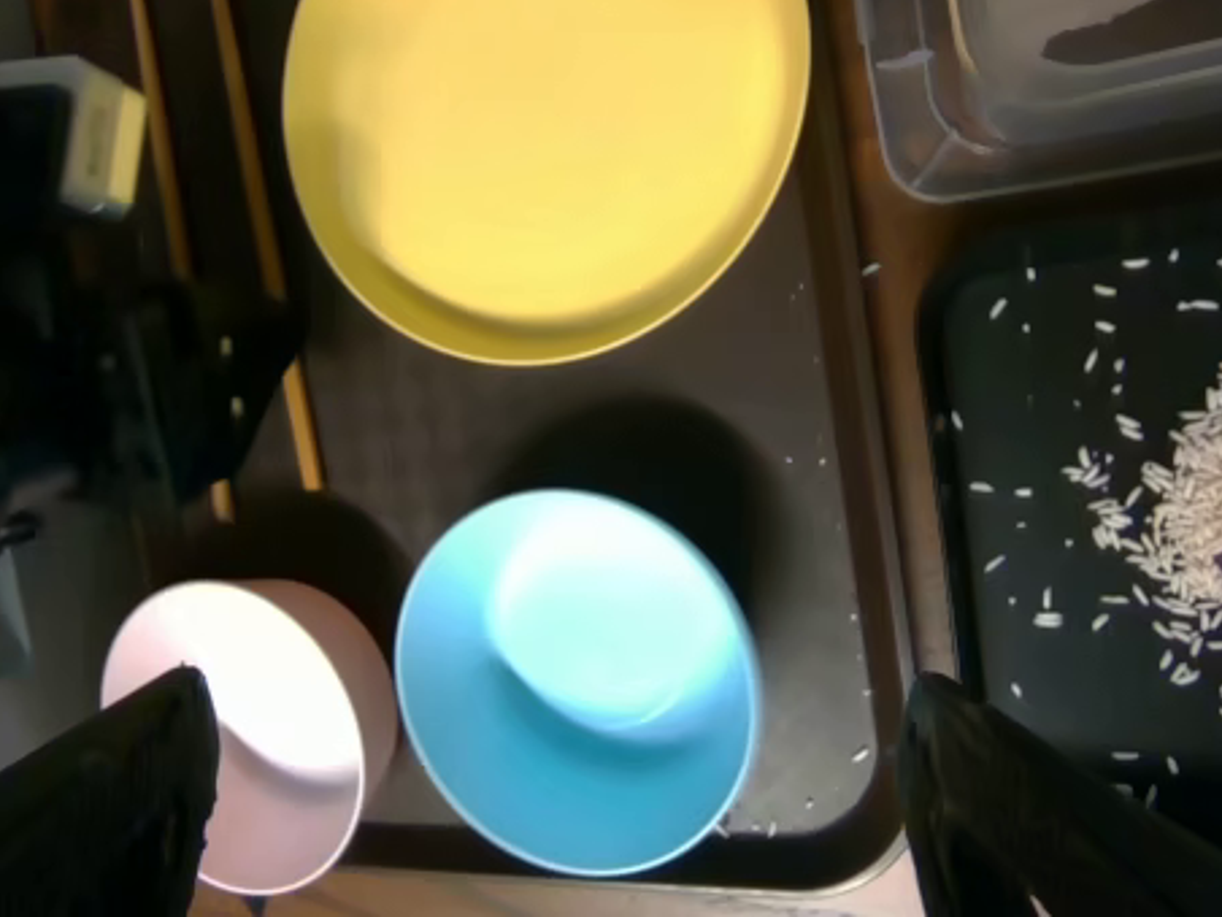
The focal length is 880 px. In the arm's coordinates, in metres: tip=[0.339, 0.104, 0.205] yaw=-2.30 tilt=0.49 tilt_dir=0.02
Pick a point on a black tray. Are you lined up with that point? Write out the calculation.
Black tray: pixel (1104, 704)
Spot straight below the gripper: (766, 487)
Error right in the picture ≈ 0.103 m
Error up in the picture ≈ -0.061 m
Picture right, in the arm's axes = (cos(yaw), sin(yaw)) = (cos(-2.30), sin(-2.30)) = (-0.666, -0.746)
Picture up, in the arm's axes = (-sin(yaw), cos(yaw)) = (0.746, -0.666)
Move = error right * picture right + error up * picture up = 0.103 * (-0.666, -0.746) + (-0.061) * (0.746, -0.666) = (-0.114, -0.036) m
Goal = tip + move = (0.339, 0.104) + (-0.114, -0.036) = (0.225, 0.068) m
Length of the move = sqrt((-0.114)^2 + (-0.036)^2) = 0.120 m
Lined up (within 0.02 m)? 0.120 >= 0.02, so no
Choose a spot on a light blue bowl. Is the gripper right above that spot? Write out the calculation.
Light blue bowl: pixel (574, 642)
Spot straight below the gripper: (766, 487)
Error right in the picture ≈ -0.066 m
Error up in the picture ≈ -0.060 m
Picture right, in the arm's axes = (cos(yaw), sin(yaw)) = (cos(-2.30), sin(-2.30)) = (-0.666, -0.746)
Picture up, in the arm's axes = (-sin(yaw), cos(yaw)) = (0.746, -0.666)
Move = error right * picture right + error up * picture up = -0.066 * (-0.666, -0.746) + (-0.060) * (0.746, -0.666) = (-0.001, 0.089) m
Goal = tip + move = (0.339, 0.104) + (-0.001, 0.089) = (0.338, 0.193) m
Length of the move = sqrt((-0.001)^2 + 0.089^2) = 0.089 m
Lined up (within 0.02 m)? 0.089 >= 0.02, so no
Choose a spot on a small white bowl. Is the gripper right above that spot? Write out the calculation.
Small white bowl: pixel (274, 715)
Spot straight below the gripper: (766, 487)
Error right in the picture ≈ -0.198 m
Error up in the picture ≈ -0.107 m
Picture right, in the arm's axes = (cos(yaw), sin(yaw)) = (cos(-2.30), sin(-2.30)) = (-0.666, -0.746)
Picture up, in the arm's axes = (-sin(yaw), cos(yaw)) = (0.746, -0.666)
Move = error right * picture right + error up * picture up = -0.198 * (-0.666, -0.746) + (-0.107) * (0.746, -0.666) = (0.052, 0.219) m
Goal = tip + move = (0.339, 0.104) + (0.052, 0.219) = (0.391, 0.323) m
Length of the move = sqrt(0.052^2 + 0.219^2) = 0.225 m
Lined up (within 0.02 m)? 0.225 >= 0.02, so no
